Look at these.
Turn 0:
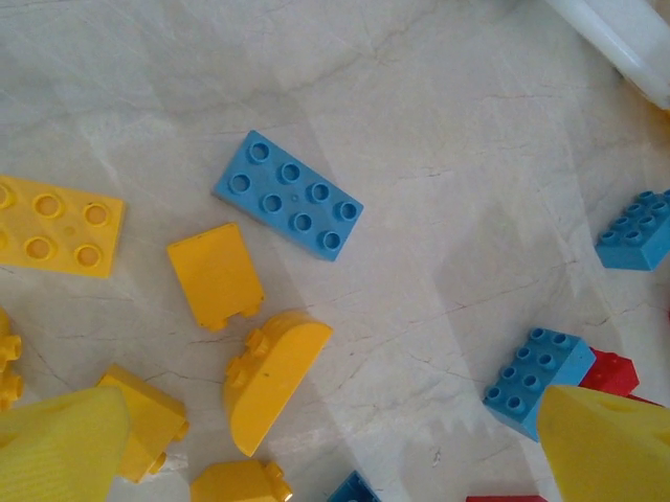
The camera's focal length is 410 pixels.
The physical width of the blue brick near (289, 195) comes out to 32 mm.
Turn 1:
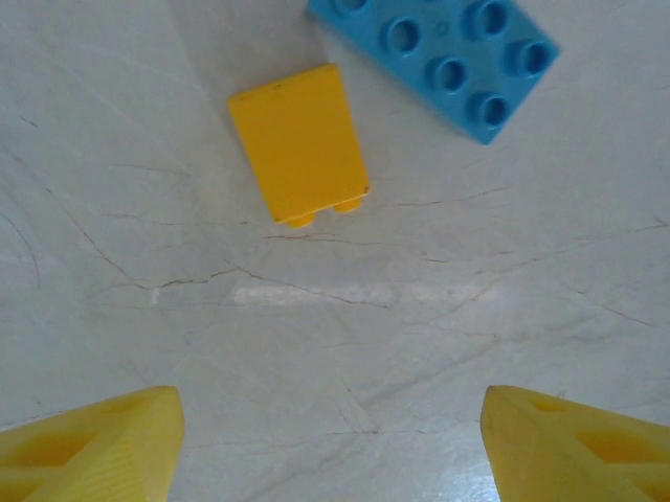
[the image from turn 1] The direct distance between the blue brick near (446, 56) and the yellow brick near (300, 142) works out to 44 mm.
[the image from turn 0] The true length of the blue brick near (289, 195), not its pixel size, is 64 mm.
